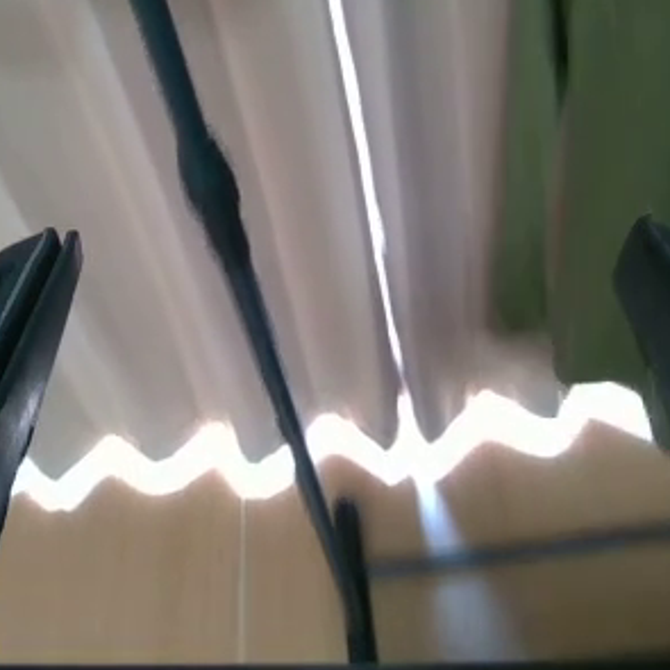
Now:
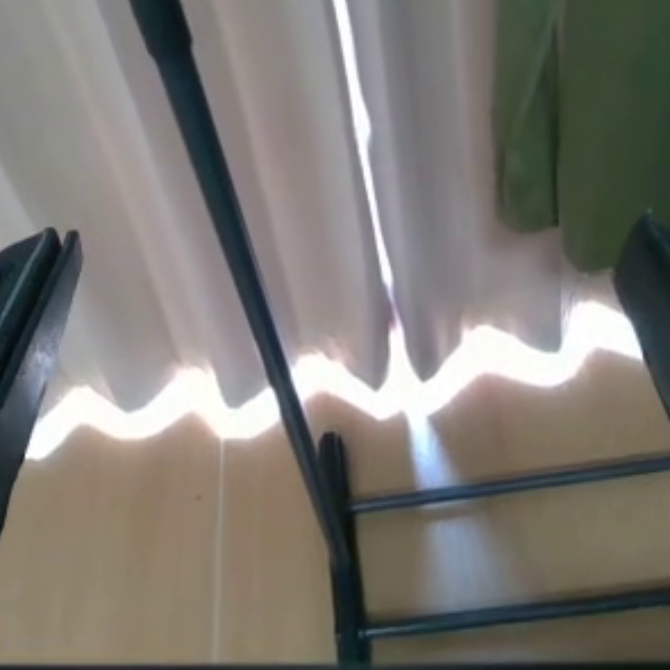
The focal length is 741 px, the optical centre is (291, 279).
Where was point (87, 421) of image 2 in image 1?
[114, 473]
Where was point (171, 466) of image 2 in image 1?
[194, 522]
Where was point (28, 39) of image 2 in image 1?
[85, 170]
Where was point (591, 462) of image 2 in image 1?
[586, 524]
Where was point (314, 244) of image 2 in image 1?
[334, 334]
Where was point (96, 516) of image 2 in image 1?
[125, 569]
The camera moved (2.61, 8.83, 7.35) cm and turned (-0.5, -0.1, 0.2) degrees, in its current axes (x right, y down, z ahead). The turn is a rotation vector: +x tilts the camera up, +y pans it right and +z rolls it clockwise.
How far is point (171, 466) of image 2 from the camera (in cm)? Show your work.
Same point in image 1: (194, 522)
Lens distortion: small
With the camera's turn undone = (194, 522) rotated by (0.5, 0.1, -0.2) degrees = (196, 515)
Shift in y = 515 − 466 = 49 px
Pixels from centre = 515 − 279 = 236 px
Depth = (focal length × move down − pixels from centre × move ahead) ÷ shift = (741 × 8.83 − 236 × 7.35) ÷ 49 = (6543.03 − 1734.6) ÷ 49 = 4808.43 ÷ 49 = 98.1 cm
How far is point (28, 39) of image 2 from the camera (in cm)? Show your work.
Same point in image 1: (85, 170)
Lens distortion: small
With the camera's turn undone = (85, 170) rotated by (0.5, 0.1, -0.2) degrees = (86, 164)
Shift in y = 164 − 39 = 125 px
Pixels from centre = 164 − 279 = -115 px
Depth = (focal length × move down − pixels from centre × move ahead) ÷ shift = (741 × 8.83 − (-115) × 7.35) ÷ 125 = (6543.03 − (-845.25)) ÷ 125 = 7388.28 ÷ 125 = 59.1 cm
